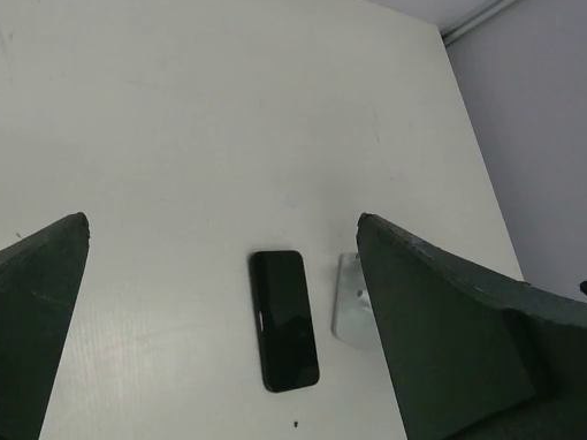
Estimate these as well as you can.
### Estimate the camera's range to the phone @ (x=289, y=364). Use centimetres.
Roughly 47.7cm.

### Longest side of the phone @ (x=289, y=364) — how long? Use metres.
That's around 0.145m.

